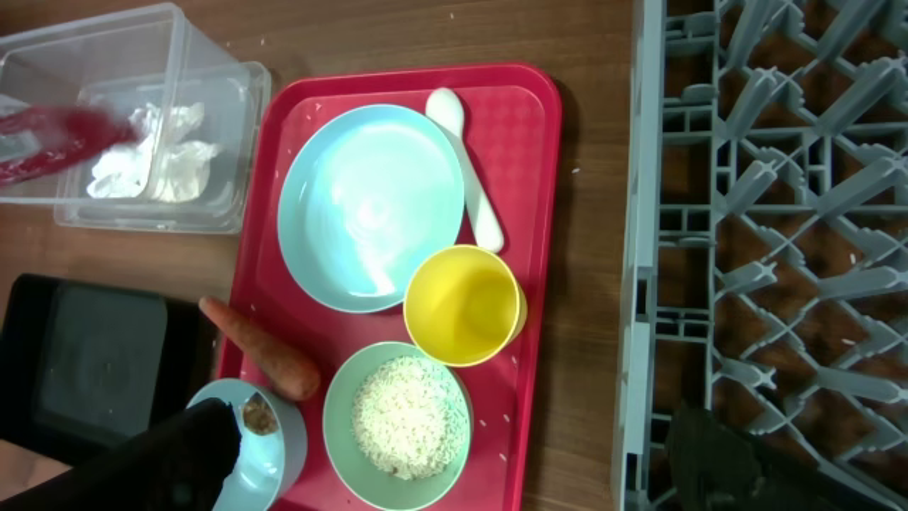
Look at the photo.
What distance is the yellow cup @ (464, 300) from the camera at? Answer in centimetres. 36.0
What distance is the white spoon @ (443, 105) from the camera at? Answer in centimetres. 39.8
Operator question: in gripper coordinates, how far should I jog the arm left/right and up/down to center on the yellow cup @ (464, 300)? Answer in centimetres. 1.1 right, then 11.1 down
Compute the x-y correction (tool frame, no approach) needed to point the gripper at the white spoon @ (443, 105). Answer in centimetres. 0.7 left, then 2.3 up
